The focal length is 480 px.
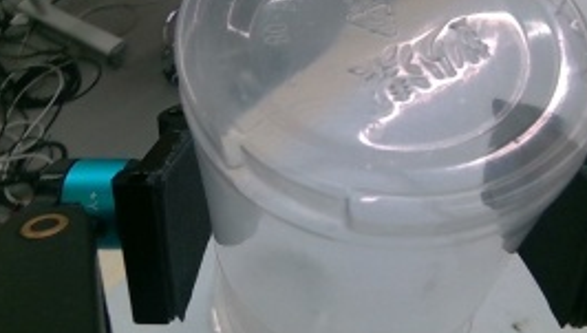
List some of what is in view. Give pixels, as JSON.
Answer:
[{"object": "clear plastic cup", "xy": [374, 84]}]

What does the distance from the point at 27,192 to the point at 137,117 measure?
13.58 inches

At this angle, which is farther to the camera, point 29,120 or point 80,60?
point 80,60

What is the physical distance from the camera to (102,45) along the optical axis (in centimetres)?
151.9

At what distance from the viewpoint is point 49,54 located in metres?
1.598

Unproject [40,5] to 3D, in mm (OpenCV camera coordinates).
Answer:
(-864, -553, 1626)

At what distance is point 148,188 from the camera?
78 mm

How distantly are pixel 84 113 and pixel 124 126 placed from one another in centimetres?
14.8

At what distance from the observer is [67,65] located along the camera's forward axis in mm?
1546

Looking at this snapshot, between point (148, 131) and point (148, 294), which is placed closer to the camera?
point (148, 294)

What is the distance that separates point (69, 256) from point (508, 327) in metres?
0.348

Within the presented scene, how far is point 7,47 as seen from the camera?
1.644 m

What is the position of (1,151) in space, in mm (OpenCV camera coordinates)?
(-812, -45, 1357)

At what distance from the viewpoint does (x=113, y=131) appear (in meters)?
1.390

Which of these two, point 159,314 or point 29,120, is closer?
point 159,314

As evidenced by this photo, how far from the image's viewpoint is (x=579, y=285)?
0.084 metres

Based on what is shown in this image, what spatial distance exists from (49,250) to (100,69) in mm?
1634

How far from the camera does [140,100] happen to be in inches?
57.12
